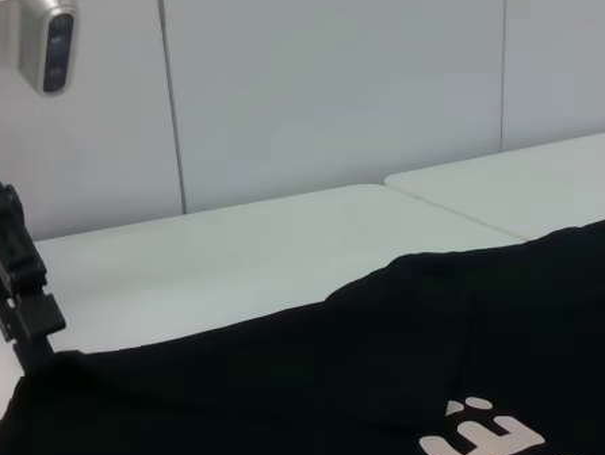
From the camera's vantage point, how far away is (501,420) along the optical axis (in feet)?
1.342

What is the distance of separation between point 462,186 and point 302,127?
175 millimetres

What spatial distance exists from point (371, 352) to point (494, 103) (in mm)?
538

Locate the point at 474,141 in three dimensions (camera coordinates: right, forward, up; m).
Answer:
(0.199, 0.945, 0.100)

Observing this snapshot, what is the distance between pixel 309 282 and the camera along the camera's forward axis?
1.989ft

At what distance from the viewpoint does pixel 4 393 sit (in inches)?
18.81

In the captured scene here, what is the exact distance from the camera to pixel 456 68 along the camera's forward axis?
0.906m

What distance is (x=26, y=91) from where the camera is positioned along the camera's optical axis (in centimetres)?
72.7

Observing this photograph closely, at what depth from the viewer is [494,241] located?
665 mm

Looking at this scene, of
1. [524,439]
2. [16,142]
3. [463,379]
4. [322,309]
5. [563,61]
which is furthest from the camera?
[563,61]

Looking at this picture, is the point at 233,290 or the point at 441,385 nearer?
the point at 441,385

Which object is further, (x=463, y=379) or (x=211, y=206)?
(x=211, y=206)

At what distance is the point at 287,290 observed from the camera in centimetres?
59.4

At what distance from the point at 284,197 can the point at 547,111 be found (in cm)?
35.0

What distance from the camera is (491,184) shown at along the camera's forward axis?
32.55 inches

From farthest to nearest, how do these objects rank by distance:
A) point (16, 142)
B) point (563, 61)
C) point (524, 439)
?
point (563, 61) > point (16, 142) > point (524, 439)

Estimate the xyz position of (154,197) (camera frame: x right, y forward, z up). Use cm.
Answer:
(-14.3, 80.0, 3.0)

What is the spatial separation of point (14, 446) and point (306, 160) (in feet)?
1.656

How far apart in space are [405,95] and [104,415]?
0.558 meters

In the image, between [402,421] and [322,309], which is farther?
[322,309]

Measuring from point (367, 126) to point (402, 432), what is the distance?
0.521m

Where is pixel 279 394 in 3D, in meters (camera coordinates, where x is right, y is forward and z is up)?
(-0.012, 0.443, -0.090)

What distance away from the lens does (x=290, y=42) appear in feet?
2.675
